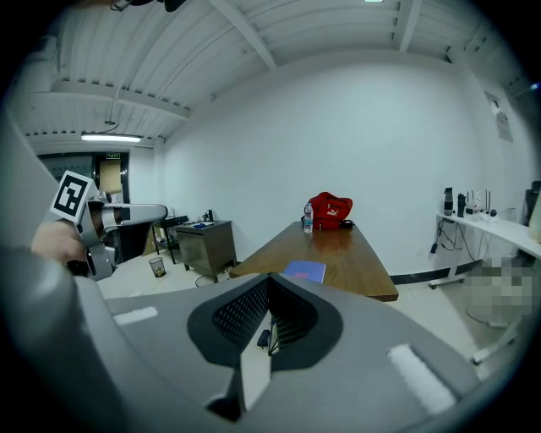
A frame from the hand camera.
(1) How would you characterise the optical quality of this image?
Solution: The image has strong fisheye distortion with dark corners, and a small area at the right is pixelated.
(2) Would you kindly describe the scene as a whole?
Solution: A gripper with dark, textured fingers occupies the foreground, facing a brown wooden table on which a red bag, a bottle and a flat blue item rest. To the left, a hand is near another device bearing a black-and-white square marker, with a cabinet further back. To the right, a white table holds several small dark objects, and the room has white walls and a ribbed ceiling with exposed beams.
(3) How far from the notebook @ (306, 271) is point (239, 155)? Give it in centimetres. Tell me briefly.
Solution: Measured point to point, point (239, 155) and the notebook @ (306, 271) are 150 centimetres apart.
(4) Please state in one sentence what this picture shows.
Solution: The picture is a wide-angle view from a gripper-mounted camera, showing a white-walled room with a wooden table that holds a red bag, a bottle and a blue book-like item.
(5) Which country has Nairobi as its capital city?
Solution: Nairobi is the capital city of Kenya.
